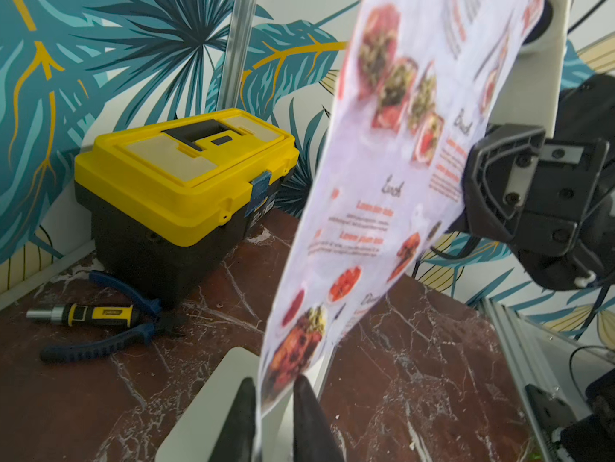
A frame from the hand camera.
distance from camera to the point at x=91, y=95?
Answer:
I'd say 343 mm.
More than 700 mm between the camera and the toolbox at x=183, y=173? Write 1 for yes and 0 for no.
Answer:
0
How far away from the viewer does the screwdriver at x=86, y=313 sit?
Answer:
Roughly 310 mm from the viewpoint.
Need depth of the point at x=63, y=86 from the camera.
Answer:
Around 303 mm.
Given the point at x=121, y=128 and the point at x=607, y=257, return the one farther from the camera.
Answer:
My answer is the point at x=121, y=128.
